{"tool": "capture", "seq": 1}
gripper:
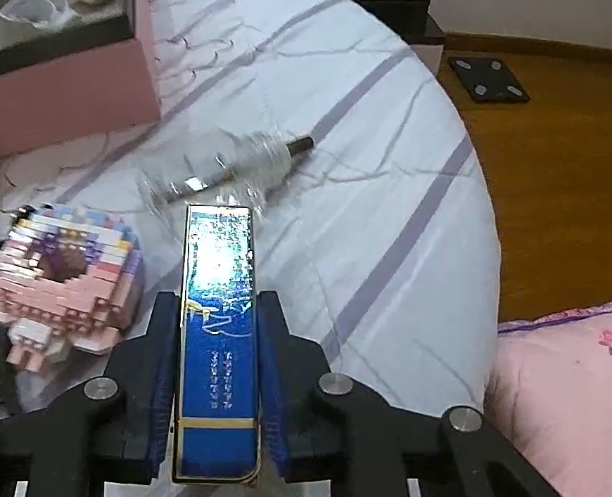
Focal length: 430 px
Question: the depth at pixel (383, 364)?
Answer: 13.7 cm.

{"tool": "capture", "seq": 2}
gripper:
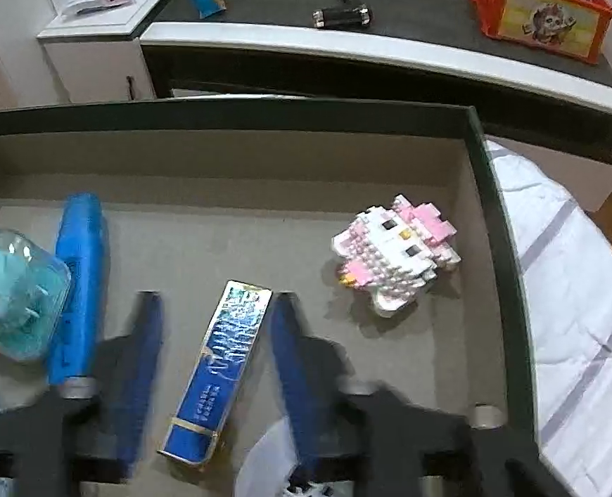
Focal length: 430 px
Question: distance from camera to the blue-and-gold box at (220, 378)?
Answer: 15.9 cm.

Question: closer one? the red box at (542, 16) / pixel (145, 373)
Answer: Pixel (145, 373).

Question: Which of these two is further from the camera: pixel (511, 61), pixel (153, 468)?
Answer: Pixel (511, 61).

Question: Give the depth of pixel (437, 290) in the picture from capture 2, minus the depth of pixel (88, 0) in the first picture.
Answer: -6.0 cm.

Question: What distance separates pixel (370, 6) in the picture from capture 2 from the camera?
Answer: 91.3 cm.

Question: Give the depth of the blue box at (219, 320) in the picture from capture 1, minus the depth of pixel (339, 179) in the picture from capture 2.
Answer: -11.9 cm.

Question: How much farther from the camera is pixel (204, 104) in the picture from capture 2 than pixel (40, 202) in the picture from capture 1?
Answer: 2.5 cm.

